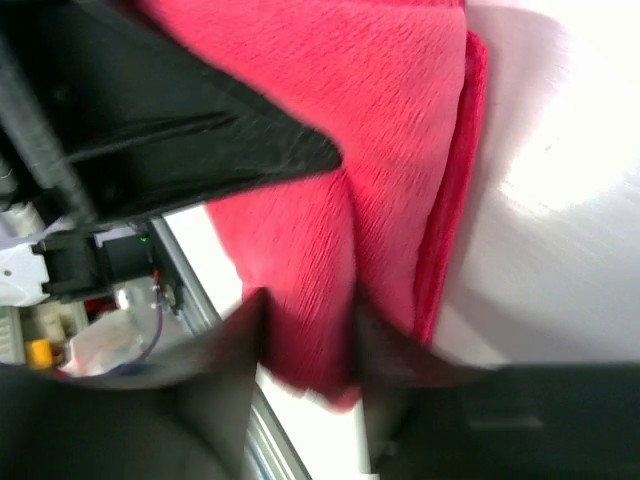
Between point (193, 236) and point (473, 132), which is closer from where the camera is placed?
point (473, 132)

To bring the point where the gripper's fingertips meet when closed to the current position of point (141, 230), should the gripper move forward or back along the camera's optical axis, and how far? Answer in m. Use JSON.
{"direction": "forward", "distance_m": 0.383}

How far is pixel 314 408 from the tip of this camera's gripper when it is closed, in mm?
143

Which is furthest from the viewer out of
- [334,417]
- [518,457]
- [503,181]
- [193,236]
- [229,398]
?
[193,236]

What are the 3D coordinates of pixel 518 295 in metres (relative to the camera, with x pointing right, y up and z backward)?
(0.060, -0.016, -0.120)

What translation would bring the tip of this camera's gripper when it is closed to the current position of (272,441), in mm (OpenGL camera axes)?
(-36, -148, -182)

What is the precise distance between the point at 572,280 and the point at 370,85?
0.250ft

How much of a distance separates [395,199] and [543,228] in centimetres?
4.2

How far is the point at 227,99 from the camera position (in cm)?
11.3

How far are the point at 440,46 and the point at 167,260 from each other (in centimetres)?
43.9

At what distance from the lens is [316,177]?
4.80 inches

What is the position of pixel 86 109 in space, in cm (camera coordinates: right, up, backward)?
(-6.9, 3.9, -11.4)

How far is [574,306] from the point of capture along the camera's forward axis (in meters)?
0.107

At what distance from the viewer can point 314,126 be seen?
11.7cm

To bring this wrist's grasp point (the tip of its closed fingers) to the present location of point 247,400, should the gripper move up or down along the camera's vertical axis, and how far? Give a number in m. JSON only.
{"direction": "down", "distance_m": 0.024}

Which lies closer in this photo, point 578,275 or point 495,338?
point 578,275

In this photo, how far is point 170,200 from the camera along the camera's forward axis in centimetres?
12.4

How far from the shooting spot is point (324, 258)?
12.3 centimetres

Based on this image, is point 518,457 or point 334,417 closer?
point 518,457

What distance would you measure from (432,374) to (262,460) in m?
0.344

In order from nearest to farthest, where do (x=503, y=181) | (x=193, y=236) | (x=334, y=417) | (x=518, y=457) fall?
(x=518, y=457)
(x=503, y=181)
(x=334, y=417)
(x=193, y=236)

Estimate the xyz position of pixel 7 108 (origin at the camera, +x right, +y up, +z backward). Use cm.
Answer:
(-8.3, 3.5, -10.3)

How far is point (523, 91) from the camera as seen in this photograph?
0.105 m

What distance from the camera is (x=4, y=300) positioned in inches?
16.93

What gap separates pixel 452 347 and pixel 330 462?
159 millimetres

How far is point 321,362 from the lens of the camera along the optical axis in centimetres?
12.9

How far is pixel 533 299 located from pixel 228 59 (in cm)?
11.0
